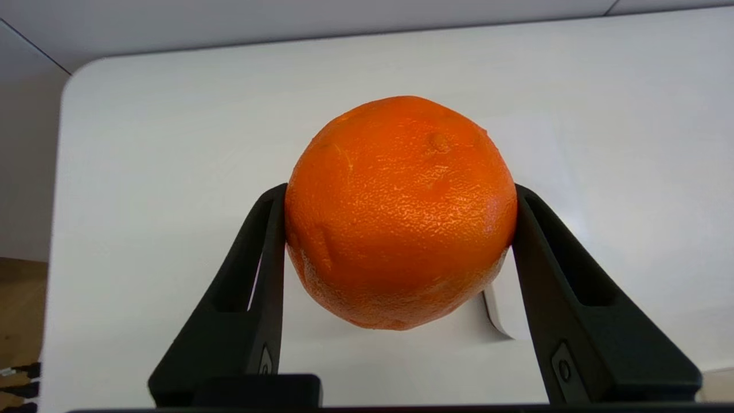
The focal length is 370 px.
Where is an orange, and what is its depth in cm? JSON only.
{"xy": [401, 197], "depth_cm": 8.9}
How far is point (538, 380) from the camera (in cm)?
21.6
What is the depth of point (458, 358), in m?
0.217
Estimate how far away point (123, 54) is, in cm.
25.4
